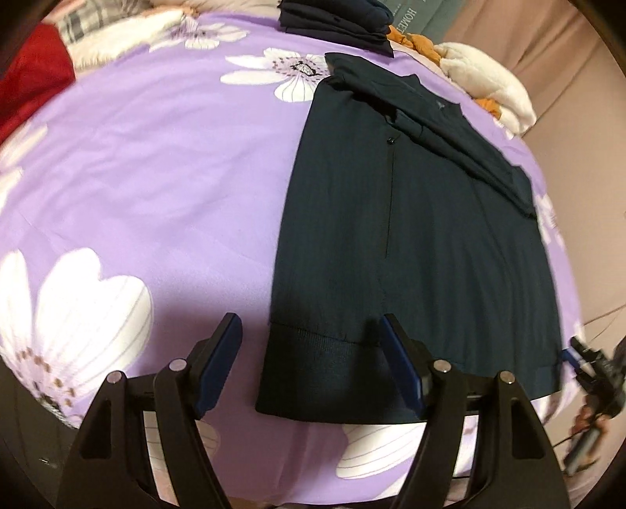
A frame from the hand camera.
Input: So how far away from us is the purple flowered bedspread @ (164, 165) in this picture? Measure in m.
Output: 0.146 m
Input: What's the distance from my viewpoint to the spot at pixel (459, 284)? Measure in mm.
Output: 178 mm
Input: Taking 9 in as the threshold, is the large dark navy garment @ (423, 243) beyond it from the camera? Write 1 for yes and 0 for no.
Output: 0
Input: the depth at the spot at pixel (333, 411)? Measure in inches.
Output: 4.2 in
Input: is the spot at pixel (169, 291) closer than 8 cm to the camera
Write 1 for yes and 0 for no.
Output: 0
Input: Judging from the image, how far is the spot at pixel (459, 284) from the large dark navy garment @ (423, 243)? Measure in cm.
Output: 4.9 cm
